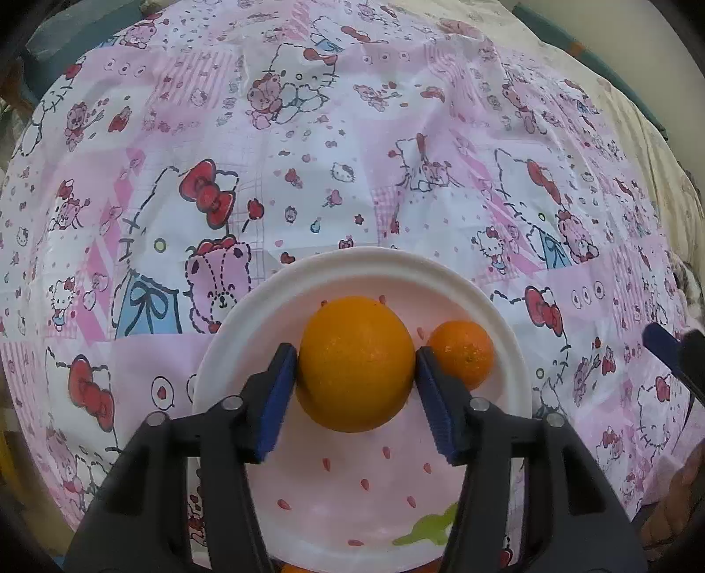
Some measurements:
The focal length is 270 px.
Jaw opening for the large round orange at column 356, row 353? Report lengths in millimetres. ~47 millimetres
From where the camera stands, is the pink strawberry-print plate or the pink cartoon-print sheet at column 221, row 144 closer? the pink strawberry-print plate
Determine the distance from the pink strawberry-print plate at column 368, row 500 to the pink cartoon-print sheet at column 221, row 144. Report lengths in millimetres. ~274 millimetres
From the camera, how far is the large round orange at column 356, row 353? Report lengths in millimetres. ~98 millimetres
